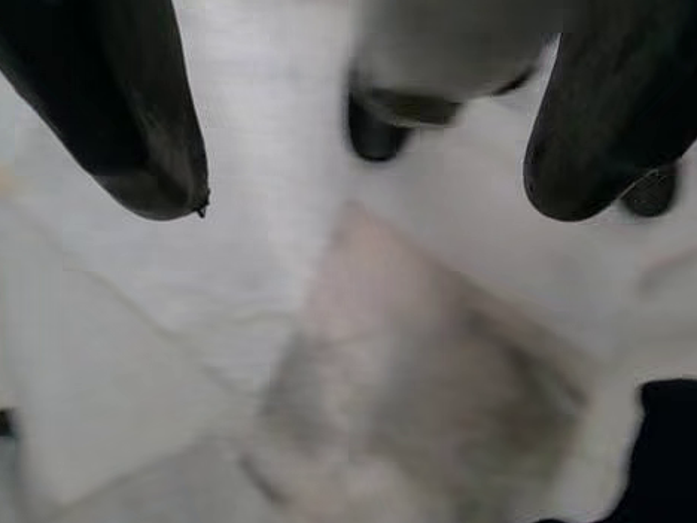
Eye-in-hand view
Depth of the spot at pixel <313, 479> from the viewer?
23.6 inches
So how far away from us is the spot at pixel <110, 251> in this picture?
23.4 inches
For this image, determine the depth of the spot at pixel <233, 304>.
23.4 inches
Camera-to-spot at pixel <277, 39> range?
23.0 inches
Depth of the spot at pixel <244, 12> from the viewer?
22.9 inches
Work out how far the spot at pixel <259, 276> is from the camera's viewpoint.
23.4 inches
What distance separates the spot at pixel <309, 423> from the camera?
23.5 inches
